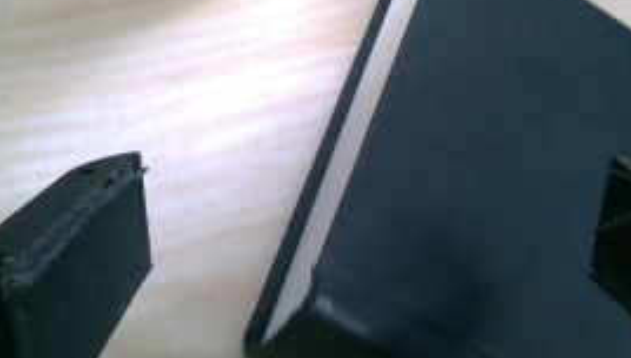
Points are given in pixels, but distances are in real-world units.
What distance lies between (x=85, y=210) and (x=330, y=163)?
0.087 metres

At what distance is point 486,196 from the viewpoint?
122 millimetres

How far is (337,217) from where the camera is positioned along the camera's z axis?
0.104m

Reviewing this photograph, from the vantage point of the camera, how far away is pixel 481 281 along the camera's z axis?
0.112 metres

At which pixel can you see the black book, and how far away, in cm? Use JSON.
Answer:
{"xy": [545, 175], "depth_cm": 13.3}

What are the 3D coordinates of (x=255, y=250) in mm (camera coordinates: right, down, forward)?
(-16, 19, 137)

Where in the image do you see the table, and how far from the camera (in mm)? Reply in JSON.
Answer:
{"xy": [3, 45], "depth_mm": 136}

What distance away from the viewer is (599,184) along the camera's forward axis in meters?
0.139

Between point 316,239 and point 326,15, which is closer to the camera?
point 316,239

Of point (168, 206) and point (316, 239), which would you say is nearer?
point (316, 239)

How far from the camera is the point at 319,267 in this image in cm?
9.9

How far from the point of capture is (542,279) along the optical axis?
0.118 meters

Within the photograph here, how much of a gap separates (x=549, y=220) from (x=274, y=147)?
0.254 ft

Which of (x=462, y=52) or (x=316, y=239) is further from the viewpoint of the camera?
(x=462, y=52)

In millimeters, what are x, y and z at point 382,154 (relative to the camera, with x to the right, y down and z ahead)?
(15, -6, 116)

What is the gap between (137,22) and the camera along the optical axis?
0.502 feet

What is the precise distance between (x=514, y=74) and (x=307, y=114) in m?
0.063

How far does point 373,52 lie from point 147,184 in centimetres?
8.7

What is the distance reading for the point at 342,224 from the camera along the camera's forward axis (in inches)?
4.08
